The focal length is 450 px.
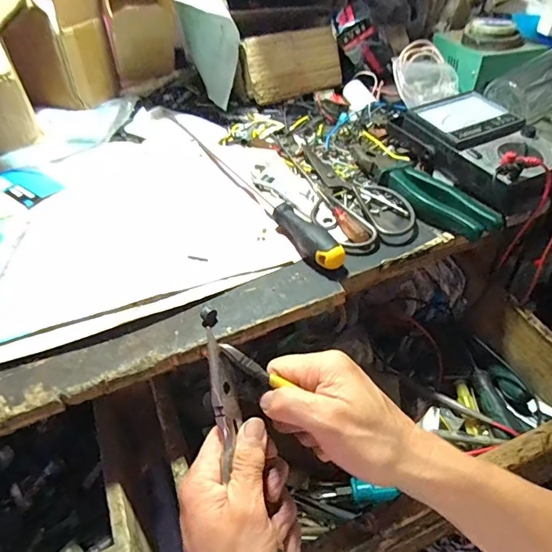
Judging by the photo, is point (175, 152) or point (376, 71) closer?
point (175, 152)

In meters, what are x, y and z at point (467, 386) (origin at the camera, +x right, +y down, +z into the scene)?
(0.216, 0.125, 0.512)

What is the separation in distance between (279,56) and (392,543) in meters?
0.59

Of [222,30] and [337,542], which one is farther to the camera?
[222,30]

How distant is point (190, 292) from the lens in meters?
0.41

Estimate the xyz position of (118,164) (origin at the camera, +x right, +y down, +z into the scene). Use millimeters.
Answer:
(-200, -142, 575)

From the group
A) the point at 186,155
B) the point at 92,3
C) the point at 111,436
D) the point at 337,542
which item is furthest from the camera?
the point at 92,3

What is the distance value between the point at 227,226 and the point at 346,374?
0.757 ft

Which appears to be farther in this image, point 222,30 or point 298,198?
point 222,30

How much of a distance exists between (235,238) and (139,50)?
35.5cm

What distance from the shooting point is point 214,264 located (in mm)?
440

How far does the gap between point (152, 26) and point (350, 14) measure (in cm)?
26.5

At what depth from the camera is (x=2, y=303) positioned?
1.354 ft

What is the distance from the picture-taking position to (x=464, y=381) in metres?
0.52

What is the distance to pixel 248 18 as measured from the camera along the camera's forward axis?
673 mm

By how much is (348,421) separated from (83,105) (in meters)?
0.61

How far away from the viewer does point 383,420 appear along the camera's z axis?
0.29m

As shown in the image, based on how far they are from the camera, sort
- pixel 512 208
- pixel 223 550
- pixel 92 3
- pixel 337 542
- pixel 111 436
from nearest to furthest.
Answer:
pixel 223 550, pixel 337 542, pixel 111 436, pixel 512 208, pixel 92 3

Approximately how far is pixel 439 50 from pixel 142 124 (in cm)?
44.0

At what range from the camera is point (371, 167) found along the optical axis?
531 mm

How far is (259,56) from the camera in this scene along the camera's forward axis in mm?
620

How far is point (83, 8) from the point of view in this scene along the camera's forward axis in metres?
0.62

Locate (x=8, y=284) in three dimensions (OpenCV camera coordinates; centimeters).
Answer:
(-25.5, 0.8, 43.3)
